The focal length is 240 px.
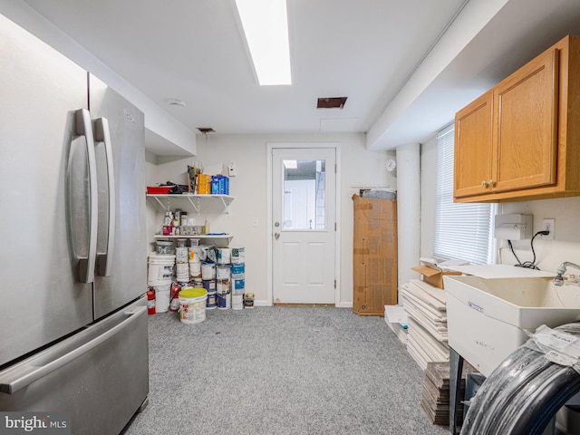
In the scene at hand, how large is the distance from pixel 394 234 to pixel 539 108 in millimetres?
2188

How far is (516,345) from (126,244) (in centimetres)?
188

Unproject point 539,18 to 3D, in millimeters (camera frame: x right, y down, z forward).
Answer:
(1122, -894, 1098)

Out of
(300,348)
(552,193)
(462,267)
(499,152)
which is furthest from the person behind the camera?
(300,348)

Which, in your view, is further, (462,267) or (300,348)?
(300,348)

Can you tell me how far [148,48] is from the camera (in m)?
1.67

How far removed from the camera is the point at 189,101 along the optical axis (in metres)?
2.44

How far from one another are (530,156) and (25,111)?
2.10 meters

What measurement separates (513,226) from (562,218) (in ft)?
0.82

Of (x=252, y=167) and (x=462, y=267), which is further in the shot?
(x=252, y=167)

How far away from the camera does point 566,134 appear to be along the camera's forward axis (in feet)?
3.31

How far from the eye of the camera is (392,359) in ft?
7.06

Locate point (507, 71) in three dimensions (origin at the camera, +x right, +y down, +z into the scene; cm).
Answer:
(133, -90, 150)

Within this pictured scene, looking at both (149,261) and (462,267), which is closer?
(462,267)

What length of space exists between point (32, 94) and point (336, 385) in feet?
7.62

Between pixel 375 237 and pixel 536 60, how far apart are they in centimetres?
228

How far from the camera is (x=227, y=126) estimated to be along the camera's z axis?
10.2ft

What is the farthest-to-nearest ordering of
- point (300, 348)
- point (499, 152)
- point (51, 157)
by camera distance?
point (300, 348)
point (499, 152)
point (51, 157)

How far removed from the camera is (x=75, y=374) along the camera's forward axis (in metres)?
1.04

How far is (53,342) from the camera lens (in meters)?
0.98

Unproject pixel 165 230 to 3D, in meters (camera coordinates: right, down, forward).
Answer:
(-1.70, 0.18, 3.33)

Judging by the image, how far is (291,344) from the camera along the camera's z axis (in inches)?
94.1

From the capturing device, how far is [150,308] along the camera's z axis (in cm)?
310
